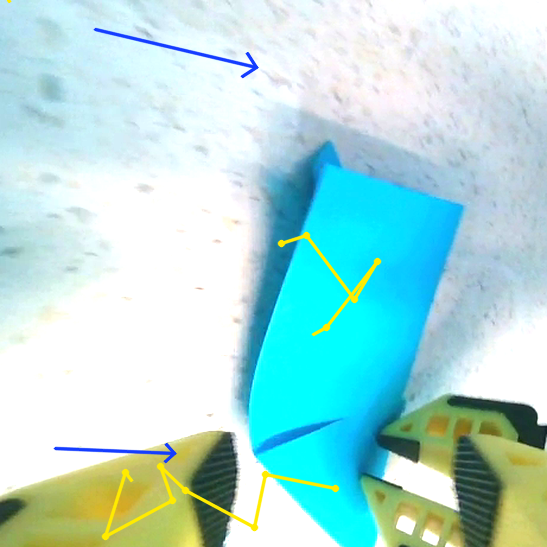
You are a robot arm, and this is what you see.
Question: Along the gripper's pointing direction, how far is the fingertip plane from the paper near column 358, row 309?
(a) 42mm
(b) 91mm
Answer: (b) 91mm

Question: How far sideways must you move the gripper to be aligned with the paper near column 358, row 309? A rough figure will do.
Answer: Right 4mm

